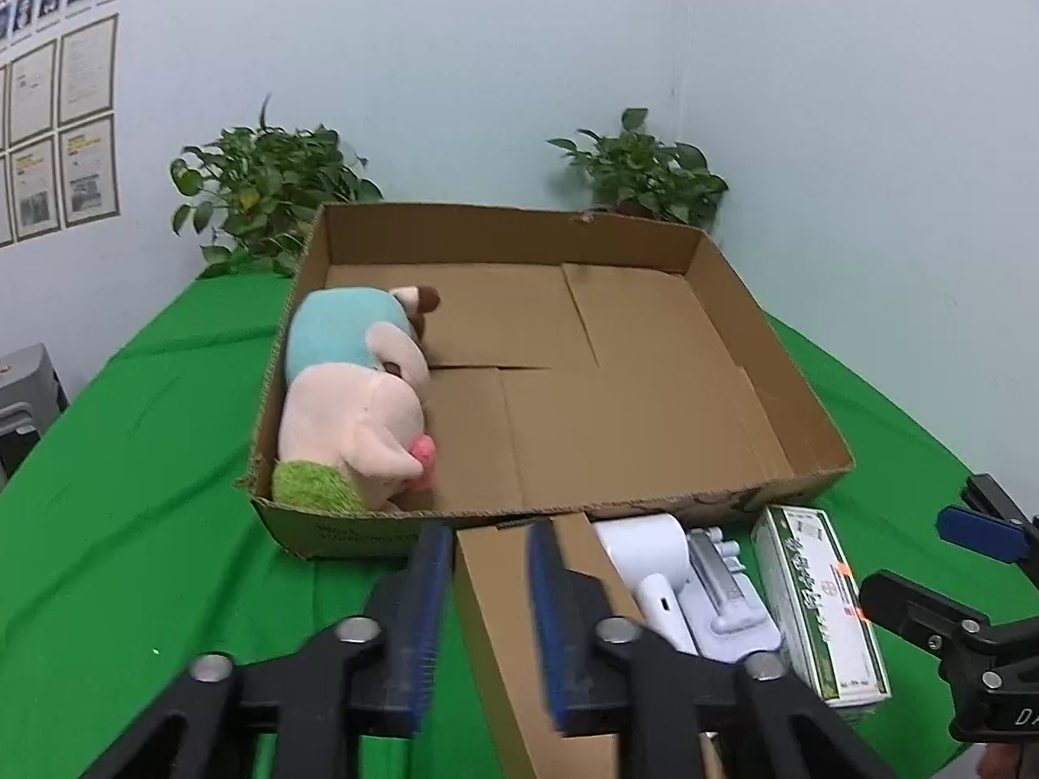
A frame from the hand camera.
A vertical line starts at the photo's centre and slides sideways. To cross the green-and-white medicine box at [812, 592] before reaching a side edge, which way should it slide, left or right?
right

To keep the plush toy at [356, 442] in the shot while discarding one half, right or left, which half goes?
right

